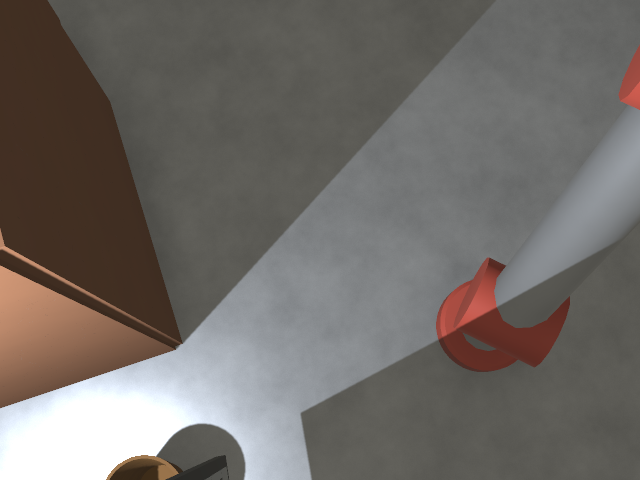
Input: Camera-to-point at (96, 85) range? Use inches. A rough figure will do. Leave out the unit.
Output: 32
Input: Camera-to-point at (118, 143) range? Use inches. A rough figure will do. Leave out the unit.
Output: 33
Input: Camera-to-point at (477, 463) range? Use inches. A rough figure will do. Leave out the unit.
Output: 32
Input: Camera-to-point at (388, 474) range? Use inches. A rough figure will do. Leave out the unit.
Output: 31
